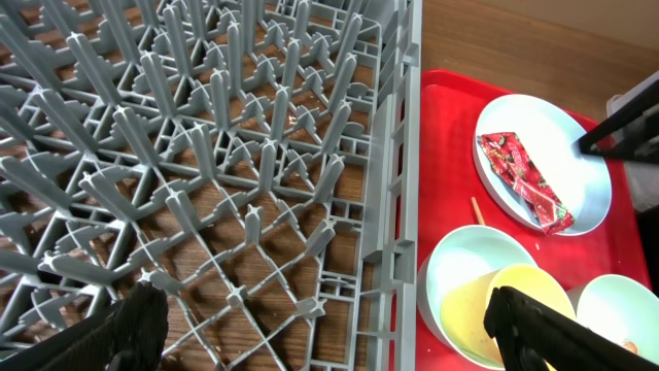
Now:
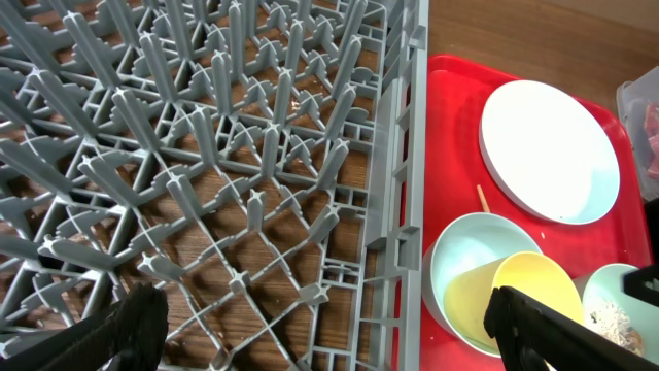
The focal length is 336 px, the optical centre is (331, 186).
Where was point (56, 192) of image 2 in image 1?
[55, 207]
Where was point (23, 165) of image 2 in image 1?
[23, 181]
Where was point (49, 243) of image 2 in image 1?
[50, 259]
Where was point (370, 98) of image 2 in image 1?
[365, 112]
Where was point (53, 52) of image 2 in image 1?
[55, 69]
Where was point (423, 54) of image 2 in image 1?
[417, 70]
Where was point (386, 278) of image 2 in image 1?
[382, 291]
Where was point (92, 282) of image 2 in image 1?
[90, 297]
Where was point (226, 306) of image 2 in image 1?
[223, 320]
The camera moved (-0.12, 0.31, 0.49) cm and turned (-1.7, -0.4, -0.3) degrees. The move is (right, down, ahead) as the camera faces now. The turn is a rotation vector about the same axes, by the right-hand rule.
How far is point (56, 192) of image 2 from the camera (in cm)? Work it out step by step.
Same point in image 1: (55, 207)
Lens distortion: small
With the camera's turn undone = (55, 207) rotated by (1.7, 0.4, 0.3) degrees = (59, 195)
Disparity in x = 59 - 56 = 3 px, too small to triangulate
Depth by eye ~ 25.6 cm
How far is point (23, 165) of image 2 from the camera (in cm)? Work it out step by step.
Same point in image 1: (23, 181)
Lens distortion: small
With the camera's turn undone = (23, 181) rotated by (1.7, 0.4, 0.3) degrees = (27, 169)
Disparity in x = 27 - 23 = 4 px, too small to triangulate
Depth by eye ~ 21.3 cm
